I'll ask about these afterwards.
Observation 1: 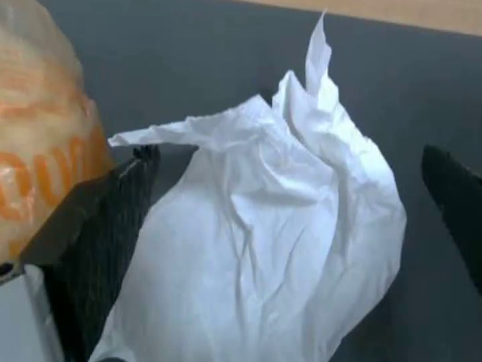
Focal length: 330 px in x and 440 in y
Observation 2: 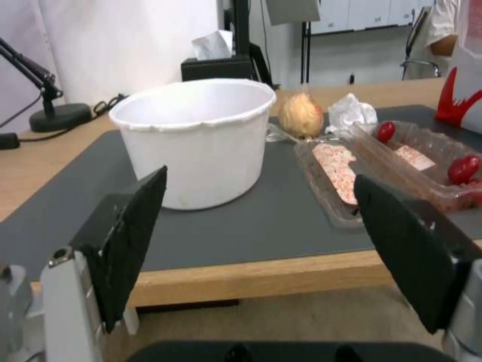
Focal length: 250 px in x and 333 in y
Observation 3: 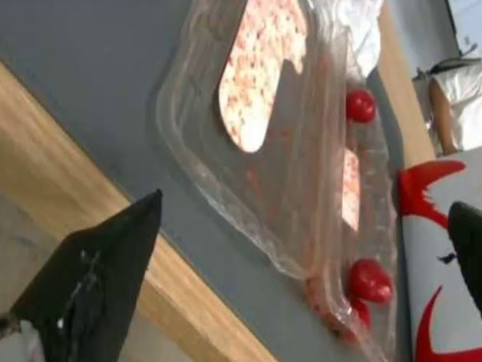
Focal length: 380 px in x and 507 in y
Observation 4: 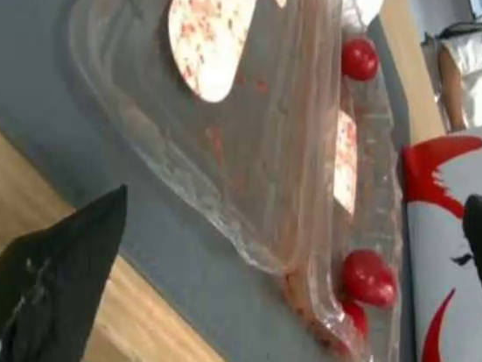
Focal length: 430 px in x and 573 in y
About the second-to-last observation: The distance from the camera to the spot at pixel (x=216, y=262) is 17.3cm.
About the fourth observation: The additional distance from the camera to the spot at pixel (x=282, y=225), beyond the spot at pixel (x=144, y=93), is 4.8cm.
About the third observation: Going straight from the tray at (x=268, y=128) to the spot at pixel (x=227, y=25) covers 5.1cm.
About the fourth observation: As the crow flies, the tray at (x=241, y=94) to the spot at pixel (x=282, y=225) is 5.0cm.
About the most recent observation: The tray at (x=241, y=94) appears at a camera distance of 20.1cm.
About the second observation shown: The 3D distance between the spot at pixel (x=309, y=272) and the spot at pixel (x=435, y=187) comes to 16.9cm.
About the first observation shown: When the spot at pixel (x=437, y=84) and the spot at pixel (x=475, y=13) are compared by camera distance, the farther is the spot at pixel (x=475, y=13).
